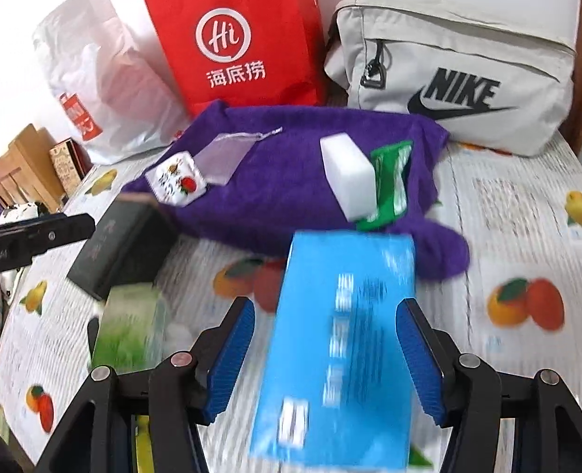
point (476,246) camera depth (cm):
23.0
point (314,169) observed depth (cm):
33.5
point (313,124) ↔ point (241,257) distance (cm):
21.1
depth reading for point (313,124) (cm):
37.6
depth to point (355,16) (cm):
27.9
